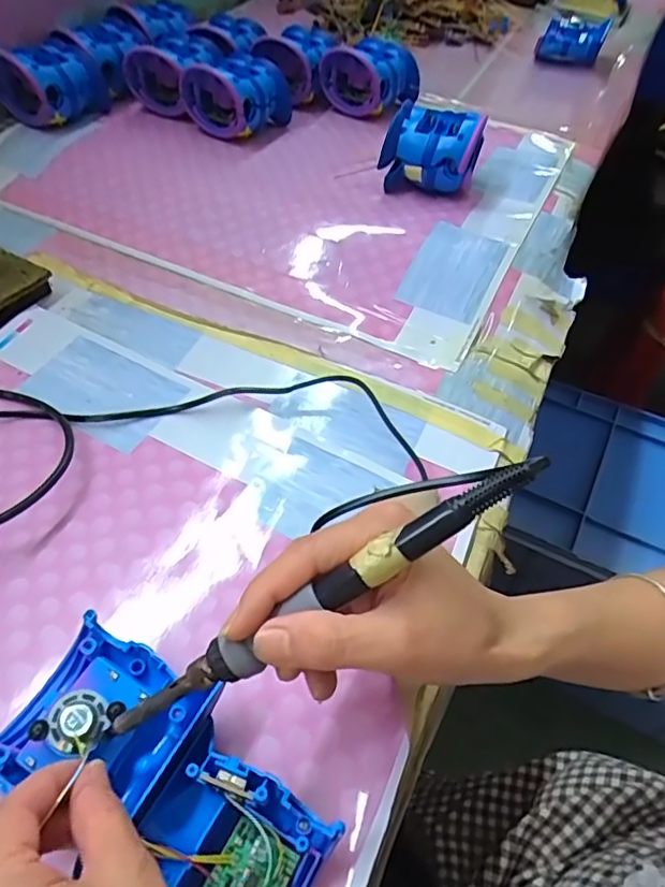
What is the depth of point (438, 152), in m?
0.544
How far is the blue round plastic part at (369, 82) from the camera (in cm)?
67.9
